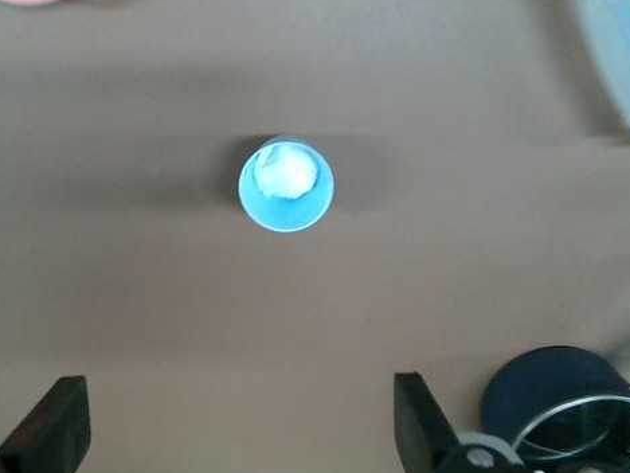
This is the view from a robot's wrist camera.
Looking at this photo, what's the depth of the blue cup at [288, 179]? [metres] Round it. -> about 0.47 metres
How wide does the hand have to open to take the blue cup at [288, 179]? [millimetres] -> about 82 millimetres
